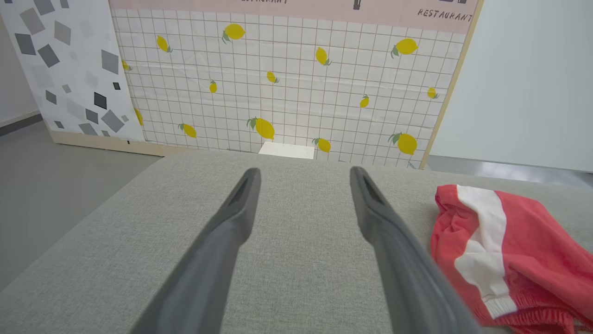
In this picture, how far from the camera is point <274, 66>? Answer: It's roughly 820mm from the lens.
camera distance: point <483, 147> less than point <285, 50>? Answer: nope
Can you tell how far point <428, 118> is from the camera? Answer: Roughly 851mm.
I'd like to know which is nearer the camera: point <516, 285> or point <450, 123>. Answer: It looks like point <516, 285> is nearer.
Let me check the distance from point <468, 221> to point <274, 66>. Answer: 758mm
